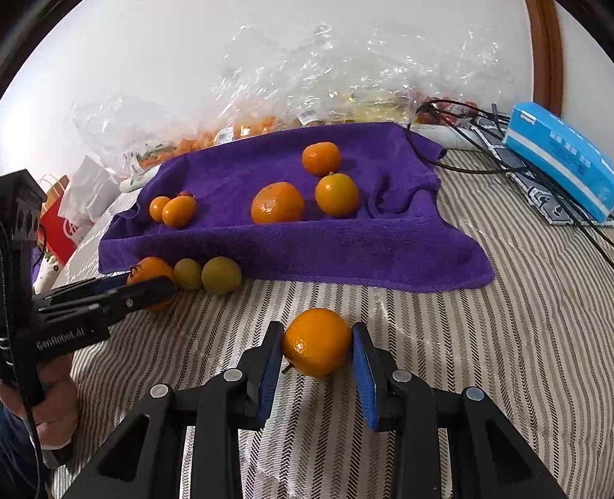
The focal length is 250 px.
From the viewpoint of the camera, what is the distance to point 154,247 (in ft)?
0.61

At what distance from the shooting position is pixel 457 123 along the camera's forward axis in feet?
0.83

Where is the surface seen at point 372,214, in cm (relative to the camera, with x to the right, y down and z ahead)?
(4.9, -2.7, 18.3)

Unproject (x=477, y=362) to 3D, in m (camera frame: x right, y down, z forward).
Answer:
(0.090, 0.058, 0.098)

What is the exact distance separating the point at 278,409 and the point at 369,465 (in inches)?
2.12

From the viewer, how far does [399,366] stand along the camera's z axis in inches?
4.30

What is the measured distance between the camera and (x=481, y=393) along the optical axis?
57mm

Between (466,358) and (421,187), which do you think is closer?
(466,358)

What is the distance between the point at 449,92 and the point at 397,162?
0.733 feet

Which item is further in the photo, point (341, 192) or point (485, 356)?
point (341, 192)

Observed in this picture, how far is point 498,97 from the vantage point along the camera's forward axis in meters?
0.31

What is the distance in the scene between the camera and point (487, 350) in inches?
3.94

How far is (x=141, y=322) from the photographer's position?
0.17 meters

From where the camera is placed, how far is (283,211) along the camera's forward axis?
181 mm

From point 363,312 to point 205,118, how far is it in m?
0.49

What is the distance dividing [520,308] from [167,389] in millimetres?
187

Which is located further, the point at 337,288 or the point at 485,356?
the point at 337,288

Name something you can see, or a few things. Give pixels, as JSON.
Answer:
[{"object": "blue box", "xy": [561, 157]}]
